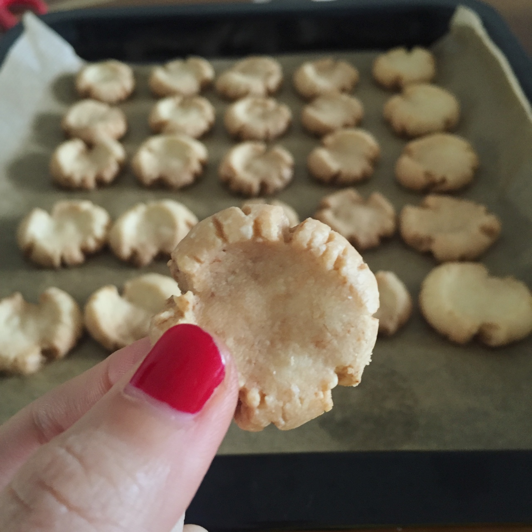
The camera sees the shortbread cookie near <276, 309> at a depth of 14 cm.
The image puts the spot at pixel <173, 429> at a depth of 13 cm.
Relative to the camera, the spot at pixel <176, 357> sits at a depth of 13 cm.
The real-world distance between the shortbread cookie near <276, 309> and the spot at pixel <63, 449> is approximately 4 cm.
The image puts the spot at pixel <131, 396> at a depth of 13 cm.
The distance between the camera and the spot at pixel <63, 449> comes out to 13 cm.
